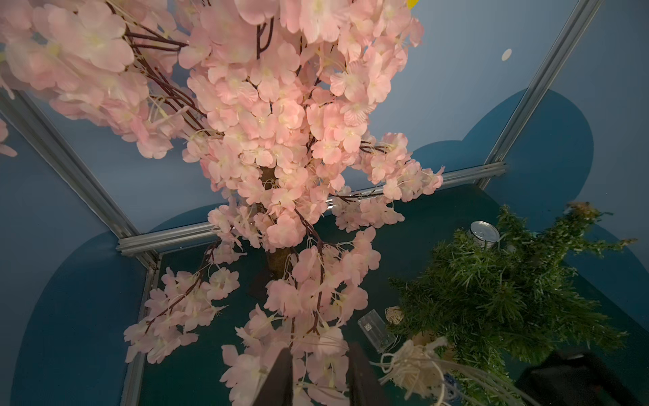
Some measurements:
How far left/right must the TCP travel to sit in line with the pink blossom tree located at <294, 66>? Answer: Left 2.7 cm
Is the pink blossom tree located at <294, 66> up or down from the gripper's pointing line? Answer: Up
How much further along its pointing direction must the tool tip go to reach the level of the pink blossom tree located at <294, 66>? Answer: Roughly 20.9 cm
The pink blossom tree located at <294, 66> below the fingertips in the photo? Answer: No
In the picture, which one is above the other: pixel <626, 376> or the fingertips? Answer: The fingertips
